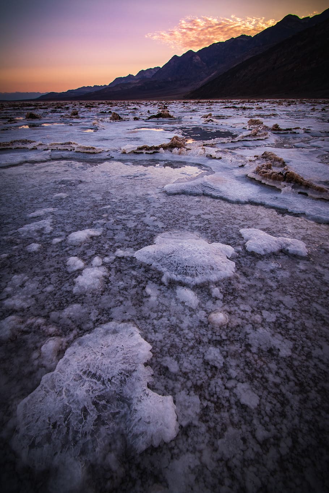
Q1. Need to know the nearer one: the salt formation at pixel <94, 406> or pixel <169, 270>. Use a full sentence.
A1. Of pixel <169, 270> and the salt formation at pixel <94, 406>, the one nearer the lens is the salt formation at pixel <94, 406>.

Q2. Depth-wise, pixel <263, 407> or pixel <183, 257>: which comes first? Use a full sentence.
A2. When pixel <263, 407> and pixel <183, 257> are compared by distance to the camera, the closer is pixel <263, 407>.

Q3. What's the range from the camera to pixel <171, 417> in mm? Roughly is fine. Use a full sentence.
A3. Seen from the camera, pixel <171, 417> lies at a depth of 524 mm.

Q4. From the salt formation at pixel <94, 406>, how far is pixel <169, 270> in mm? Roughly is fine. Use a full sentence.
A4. The salt formation at pixel <94, 406> and pixel <169, 270> sit about 360 mm from each other.

